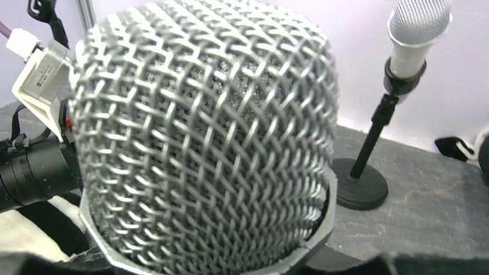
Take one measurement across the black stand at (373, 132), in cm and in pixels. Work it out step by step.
True size ≈ 20.3 cm
Opposite edges: (351, 209), (392, 73)
Size in the image = sqrt((392 - 351)^2 + (209 - 73)^2) = 142 px
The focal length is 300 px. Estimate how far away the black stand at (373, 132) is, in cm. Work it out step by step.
Depth = focal length * true size / size in the image = 300 * 20.3 / 142 = 42.9 cm
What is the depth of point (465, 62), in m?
0.503
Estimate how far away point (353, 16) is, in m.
0.545
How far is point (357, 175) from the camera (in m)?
0.479
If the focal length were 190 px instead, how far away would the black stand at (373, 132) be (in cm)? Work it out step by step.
Depth = focal length * true size / size in the image = 190 * 20.3 / 142 = 27.2 cm
